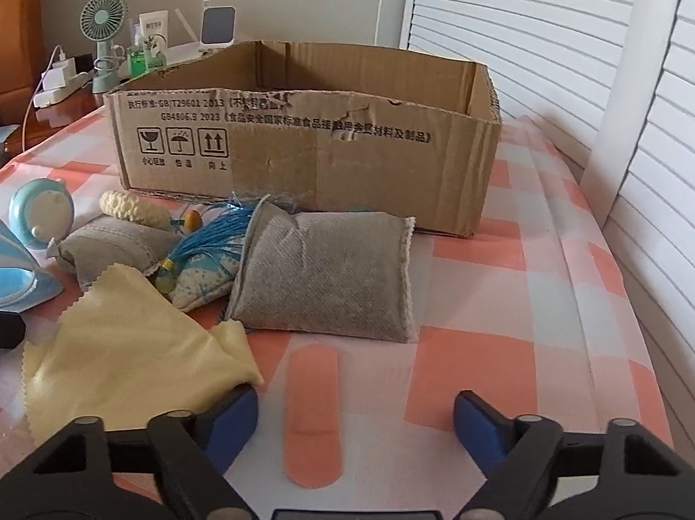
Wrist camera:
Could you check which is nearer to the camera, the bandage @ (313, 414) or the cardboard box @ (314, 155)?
the bandage
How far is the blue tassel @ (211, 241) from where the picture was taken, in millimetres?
204 millimetres
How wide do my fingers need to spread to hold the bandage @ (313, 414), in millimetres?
22 millimetres
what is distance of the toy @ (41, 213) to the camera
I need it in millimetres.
203 millimetres
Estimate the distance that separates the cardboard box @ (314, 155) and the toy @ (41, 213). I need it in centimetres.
17.1 centimetres
